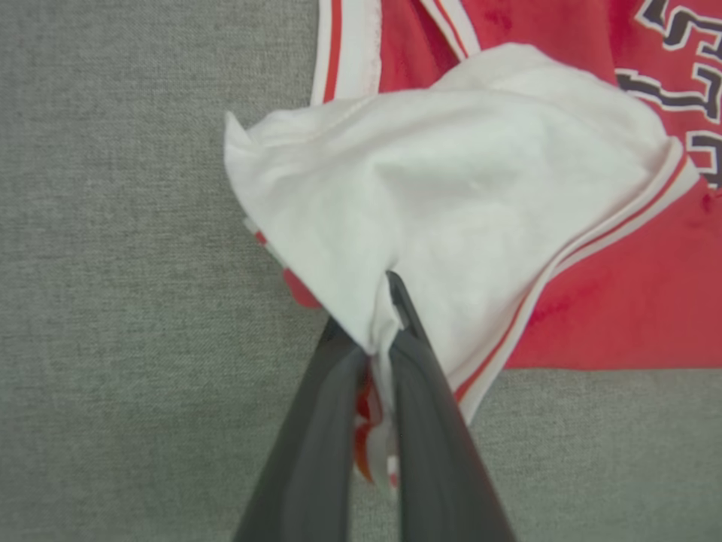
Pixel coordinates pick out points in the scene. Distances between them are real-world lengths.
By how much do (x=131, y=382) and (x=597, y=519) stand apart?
19.1 centimetres

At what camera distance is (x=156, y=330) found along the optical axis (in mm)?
121

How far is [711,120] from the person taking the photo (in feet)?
0.487

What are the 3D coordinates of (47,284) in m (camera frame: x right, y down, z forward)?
(-0.101, 0.005, 0.115)

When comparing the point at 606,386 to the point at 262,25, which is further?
the point at 606,386

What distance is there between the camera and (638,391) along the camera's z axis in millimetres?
150

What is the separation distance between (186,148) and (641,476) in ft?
0.732

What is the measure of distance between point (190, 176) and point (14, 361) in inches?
3.25

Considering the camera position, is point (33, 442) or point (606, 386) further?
point (606, 386)

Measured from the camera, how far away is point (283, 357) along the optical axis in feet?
0.418

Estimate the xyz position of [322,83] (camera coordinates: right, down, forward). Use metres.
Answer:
(-0.013, -0.066, 0.125)

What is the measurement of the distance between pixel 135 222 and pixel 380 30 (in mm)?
108

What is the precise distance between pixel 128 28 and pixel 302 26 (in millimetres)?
59

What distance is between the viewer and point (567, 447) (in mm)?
146

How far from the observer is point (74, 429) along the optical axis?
0.388 feet

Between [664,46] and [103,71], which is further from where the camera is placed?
[664,46]

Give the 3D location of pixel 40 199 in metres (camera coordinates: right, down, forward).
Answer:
(-0.104, -0.023, 0.114)

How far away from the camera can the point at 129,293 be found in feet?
0.390

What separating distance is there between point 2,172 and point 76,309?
2.00 inches

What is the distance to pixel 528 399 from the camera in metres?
0.143

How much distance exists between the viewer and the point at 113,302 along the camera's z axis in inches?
4.66
